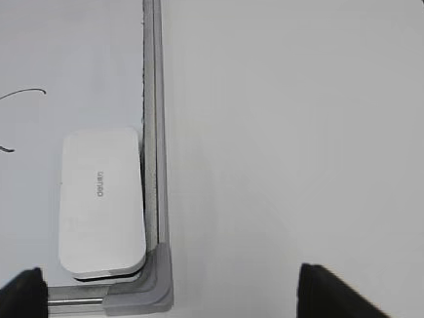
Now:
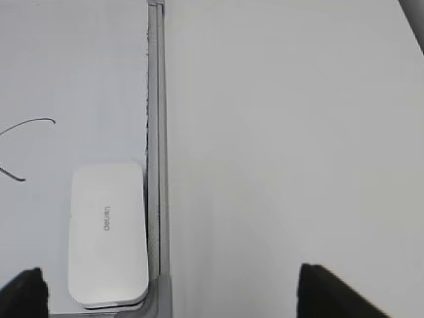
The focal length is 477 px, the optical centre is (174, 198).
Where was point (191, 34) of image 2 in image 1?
[189, 3]
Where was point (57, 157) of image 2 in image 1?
[48, 127]
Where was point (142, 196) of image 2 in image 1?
[139, 164]
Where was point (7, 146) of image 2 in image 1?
out of view
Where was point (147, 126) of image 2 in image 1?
[143, 94]
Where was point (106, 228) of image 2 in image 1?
[100, 194]
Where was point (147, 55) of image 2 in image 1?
[143, 24]
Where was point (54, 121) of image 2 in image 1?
[44, 91]
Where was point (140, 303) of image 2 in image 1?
[137, 274]
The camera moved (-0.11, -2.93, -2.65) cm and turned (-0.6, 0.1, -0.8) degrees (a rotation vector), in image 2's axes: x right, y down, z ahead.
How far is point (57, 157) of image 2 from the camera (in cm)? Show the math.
Same point in image 1: (48, 127)
Lens distortion: small
Corrected for the turn = (48, 127) rotated by (0.6, -0.1, 0.8) degrees = (48, 120)
Shift in y = 120 - 157 = -37 px
Pixels from centre = 120 - 198 = -78 px
Depth = (focal length × move down - pixels from centre × move ahead) / shift = (477 × (-2.93) - (-78) × (-2.65)) / (-37) = (-1397.61 - 206.7) / (-37) = -1604.31 / (-37) = 43.4 cm
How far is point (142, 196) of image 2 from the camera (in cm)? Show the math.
Same point in image 1: (139, 164)
Lens distortion: small
Corrected for the turn = (139, 164) rotated by (0.6, -0.1, 0.8) degrees = (139, 158)
Shift in y = 158 - 196 = -38 px
Pixels from centre = 158 - 198 = -40 px
Depth = (focal length × move down - pixels from centre × move ahead) / shift = (477 × (-2.93) - (-40) × (-2.65)) / (-38) = (-1397.61 - 106) / (-38) = -1503.61 / (-38) = 39.6 cm
